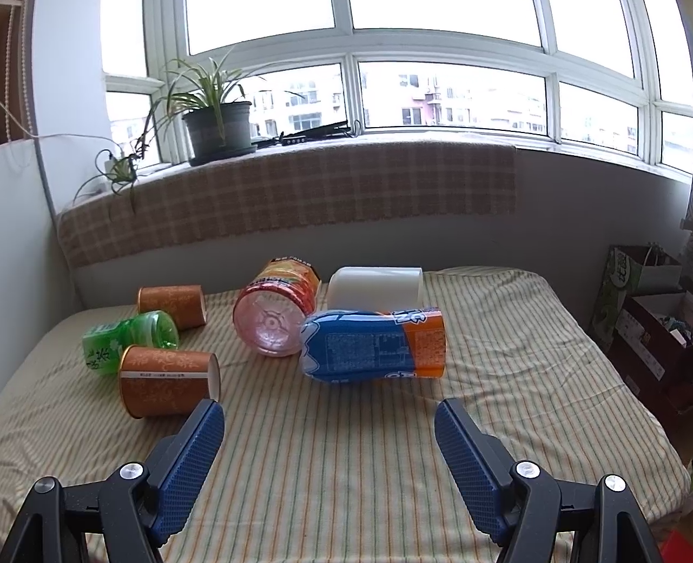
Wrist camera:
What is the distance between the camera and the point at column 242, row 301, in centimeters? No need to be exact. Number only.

32

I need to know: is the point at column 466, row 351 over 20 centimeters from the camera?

yes

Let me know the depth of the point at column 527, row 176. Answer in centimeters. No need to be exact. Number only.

53

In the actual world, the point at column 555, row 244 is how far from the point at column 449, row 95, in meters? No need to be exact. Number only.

0.88

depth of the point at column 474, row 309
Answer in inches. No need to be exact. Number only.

15

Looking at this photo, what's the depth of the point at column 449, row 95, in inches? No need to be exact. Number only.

45

